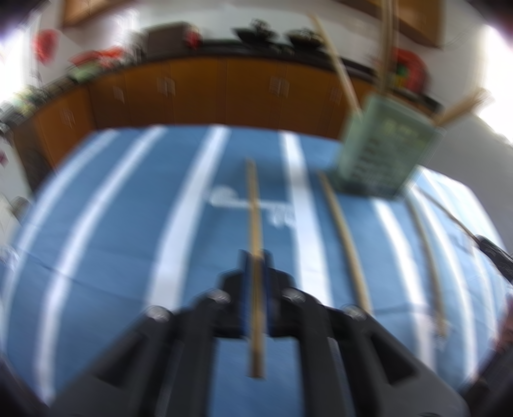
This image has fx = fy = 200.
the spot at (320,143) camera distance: 34.1 cm
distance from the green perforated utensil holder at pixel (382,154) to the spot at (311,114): 120.0 cm
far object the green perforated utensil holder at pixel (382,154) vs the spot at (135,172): the spot at (135,172)
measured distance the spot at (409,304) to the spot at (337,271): 9.9 cm
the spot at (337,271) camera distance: 17.0 cm
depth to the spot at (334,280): 16.3 cm
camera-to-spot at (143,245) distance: 16.7 cm
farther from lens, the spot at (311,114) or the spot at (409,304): the spot at (311,114)
